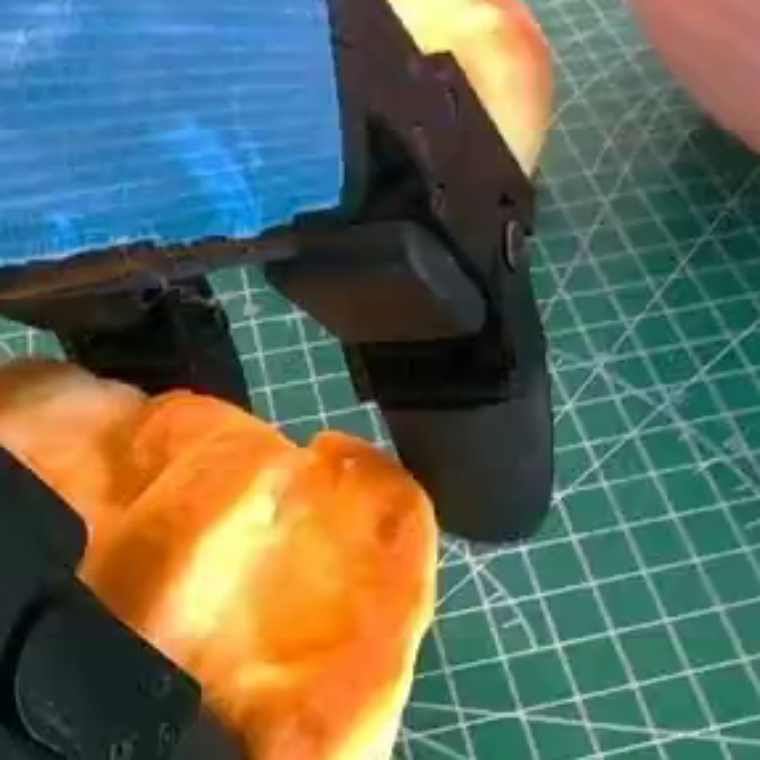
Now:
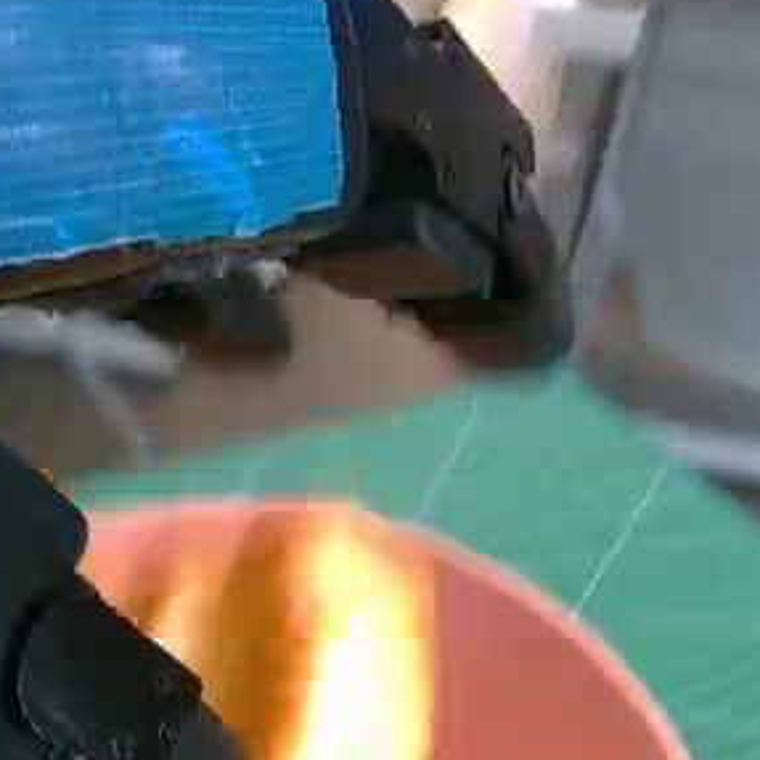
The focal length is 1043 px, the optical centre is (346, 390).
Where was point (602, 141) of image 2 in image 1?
out of view
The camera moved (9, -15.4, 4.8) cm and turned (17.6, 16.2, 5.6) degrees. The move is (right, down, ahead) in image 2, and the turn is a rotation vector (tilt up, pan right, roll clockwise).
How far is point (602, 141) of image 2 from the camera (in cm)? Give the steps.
Same point in image 1: out of view, so can't triangulate
Depth by eye ~ 97.8 cm
